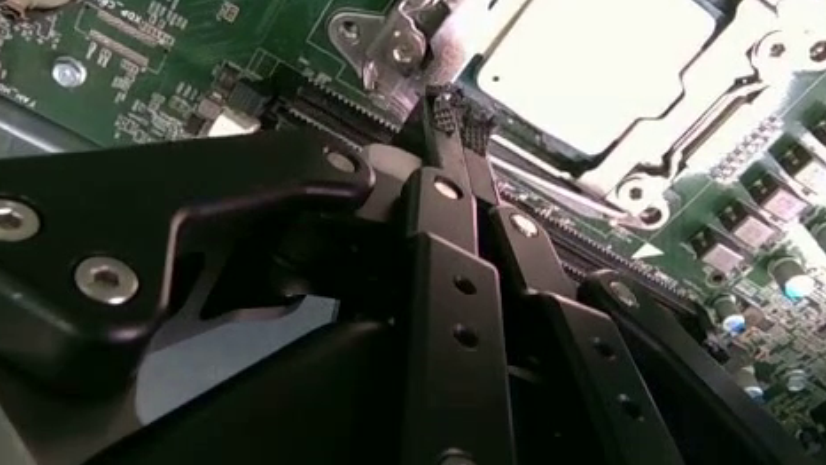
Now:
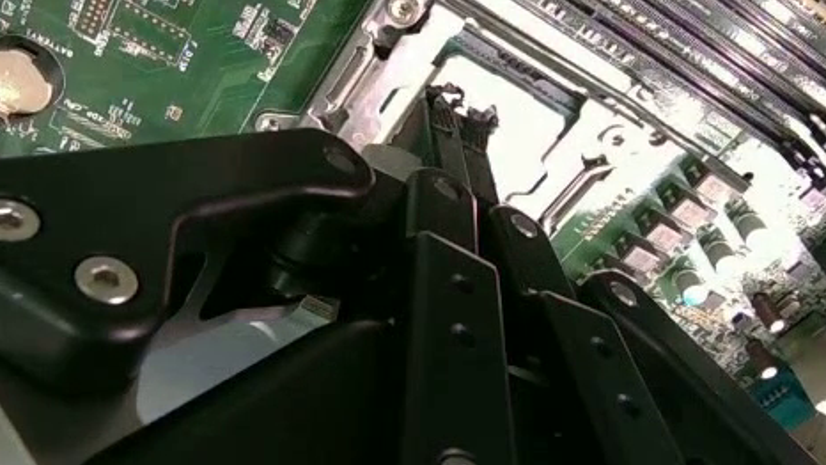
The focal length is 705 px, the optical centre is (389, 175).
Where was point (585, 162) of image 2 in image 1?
[733, 79]
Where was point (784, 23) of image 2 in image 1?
out of view
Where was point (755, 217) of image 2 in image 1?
out of view
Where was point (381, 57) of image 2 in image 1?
out of view
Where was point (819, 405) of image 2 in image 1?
out of view
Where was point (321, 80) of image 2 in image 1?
out of view
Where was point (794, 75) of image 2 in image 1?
out of view
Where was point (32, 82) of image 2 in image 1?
out of view
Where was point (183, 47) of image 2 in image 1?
out of view
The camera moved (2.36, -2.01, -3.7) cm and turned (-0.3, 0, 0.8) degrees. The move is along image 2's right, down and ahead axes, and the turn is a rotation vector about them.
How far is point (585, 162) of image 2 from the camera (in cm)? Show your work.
Same point in image 1: (733, 79)
Lens distortion: small
Without the rotation = (733, 79) rotated by (0.3, 0, -0.8) degrees = (732, 70)
Parallax in x = 732 - 585 = 147 px
Pixels from centre = 732 - 389 = 343 px
Depth = (focal length · move right - pixels from centre · move ahead) / parallax = (705 · 2.36 - 343 · (-3.7)) / 147 = (1663.8 - (-1269.1)) / 147 = 2932.9 / 147 = 20.0 cm
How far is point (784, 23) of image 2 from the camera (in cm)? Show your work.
Same point in image 1: out of view, so can't triangulate
Depth ≈ 17.6 cm
